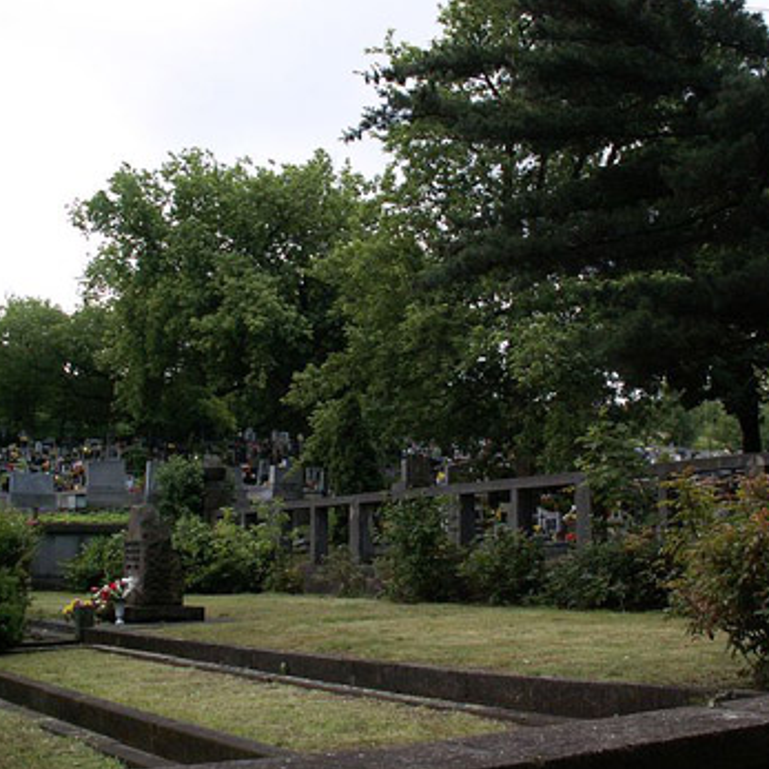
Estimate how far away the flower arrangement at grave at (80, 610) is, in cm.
1170.7
